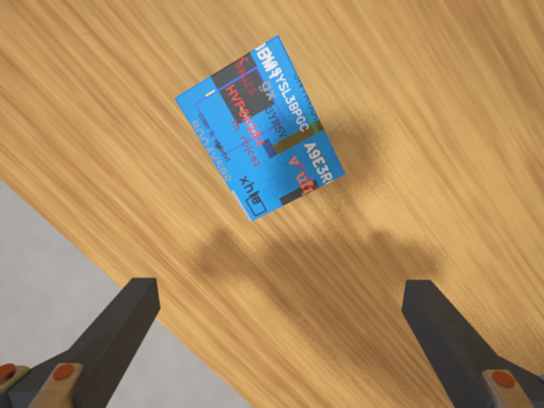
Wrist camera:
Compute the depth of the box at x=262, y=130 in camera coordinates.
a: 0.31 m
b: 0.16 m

b

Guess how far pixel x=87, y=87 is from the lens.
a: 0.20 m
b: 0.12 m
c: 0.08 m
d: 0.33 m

a

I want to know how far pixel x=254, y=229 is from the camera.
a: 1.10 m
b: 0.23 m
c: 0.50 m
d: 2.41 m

b

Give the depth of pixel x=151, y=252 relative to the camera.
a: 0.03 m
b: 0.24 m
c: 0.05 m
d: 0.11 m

b

